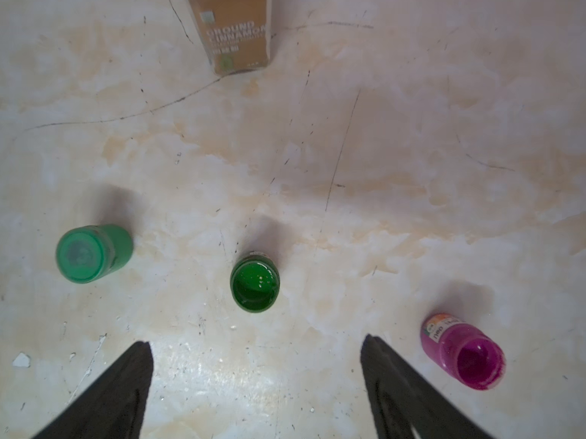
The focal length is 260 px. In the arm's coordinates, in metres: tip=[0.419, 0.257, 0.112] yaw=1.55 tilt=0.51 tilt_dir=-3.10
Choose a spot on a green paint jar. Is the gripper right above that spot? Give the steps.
Green paint jar: at (96, 247)
Spot straight below the gripper: (260, 301)
Offset right in the picture ≈ -0.102 m
Offset up in the picture ≈ 0.029 m
Picture right, in the arm's axes = (cos(yaw), sin(yaw)) = (cos(1.55), sin(1.55)) = (0.021, 1.000)
Picture up, in the arm's axes = (-sin(yaw), cos(yaw)) = (-1.000, 0.021)
Move = offset right × picture right + offset up × picture up = -0.102 × (0.021, 1.000) + 0.029 × (-1.000, 0.021) = (-0.031, -0.101) m
New position = tip + move = (0.419, 0.257) + (-0.031, -0.101) = (0.388, 0.156) m
Length of the move = √((-0.031)² + (-0.101)²) = 0.106 m
Lined up (within 0.02 m)? 0.106 ≥ 0.02, so no
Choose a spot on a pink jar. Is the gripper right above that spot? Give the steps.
Pink jar: at (457, 347)
Spot straight below the gripper: (260, 301)
Offset right in the picture ≈ 0.122 m
Offset up in the picture ≈ -0.024 m
Picture right, in the arm's axes = (cos(yaw), sin(yaw)) = (cos(1.55), sin(1.55)) = (0.021, 1.000)
Picture up, in the arm's axes = (-sin(yaw), cos(yaw)) = (-1.000, 0.021)
Move = offset right × picture right + offset up × picture up = 0.122 × (0.021, 1.000) + (-0.024) × (-1.000, 0.021) = (0.027, 0.121) m
New position = tip + move = (0.419, 0.257) + (0.027, 0.121) = (0.446, 0.378) m
Length of the move = √(0.027² + 0.121²) = 0.124 m
Lined up (within 0.02 m)? 0.124 ≥ 0.02, so no
